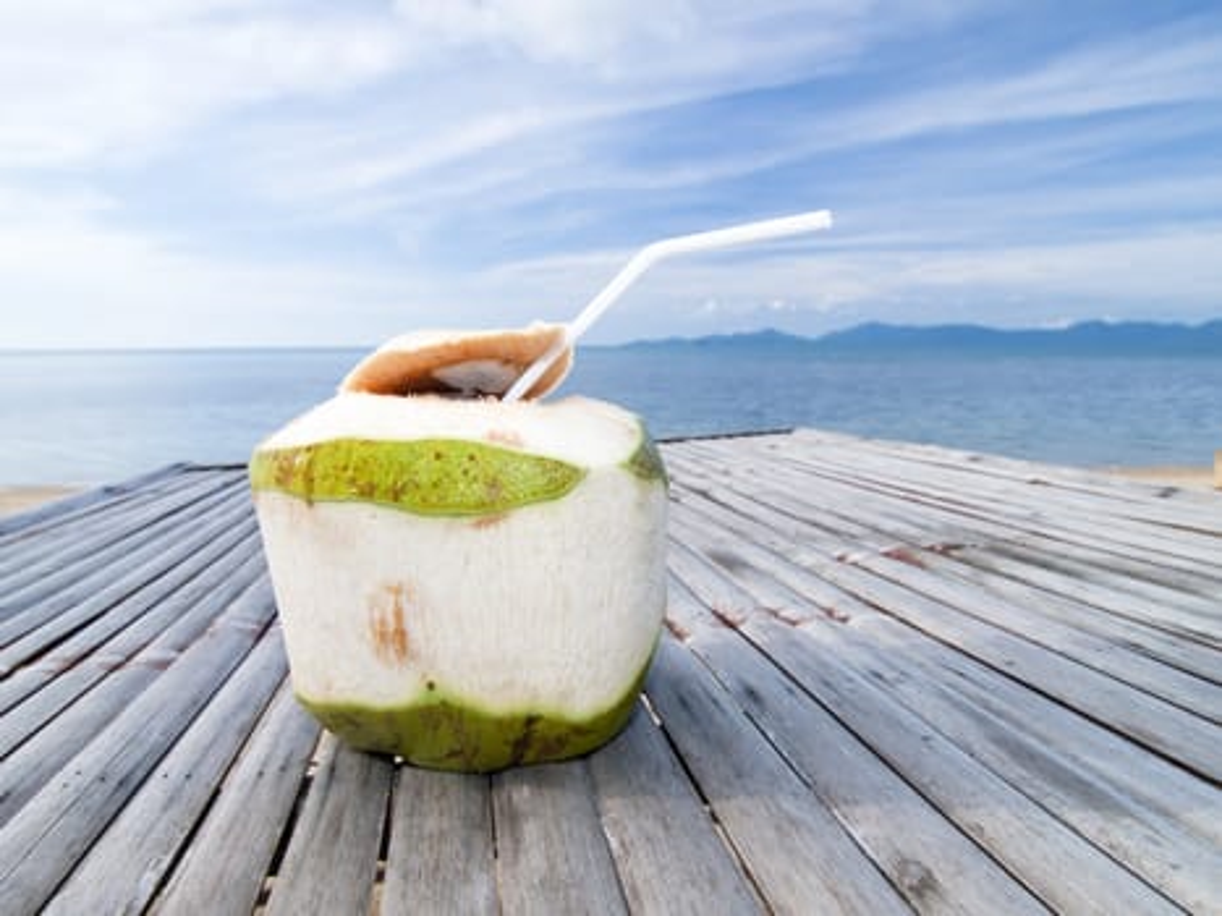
[request] Does the surface at 524,514 lie beyond 20 cm of the camera? Answer yes or no.
[reply] Yes
[request] How far off is the white drinking straw at 652,260 from whoever took this picture in cm? Digits only.
[reply] 36.3
[request] Work out how far the surface at 511,603 is from the camera's viewpoint. (Unit: cm) Digits only.
[reply] 33.1
[request] Where along the depth axis is the green and white coconut at 461,558, counting from the camera in cm? Digits only.
[reply] 32.4
